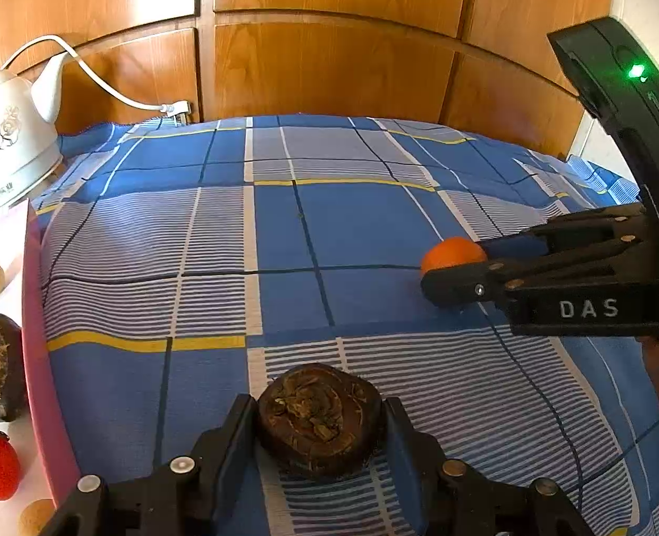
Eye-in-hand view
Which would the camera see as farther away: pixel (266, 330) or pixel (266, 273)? pixel (266, 273)
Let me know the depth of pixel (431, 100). approx. 18.9 inches
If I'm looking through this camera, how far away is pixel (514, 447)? approx. 4.4 inches
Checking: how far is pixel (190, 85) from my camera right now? approx. 15.1 inches
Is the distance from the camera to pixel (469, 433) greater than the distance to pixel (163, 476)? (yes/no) yes
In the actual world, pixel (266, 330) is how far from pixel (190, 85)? approx. 16.4 inches
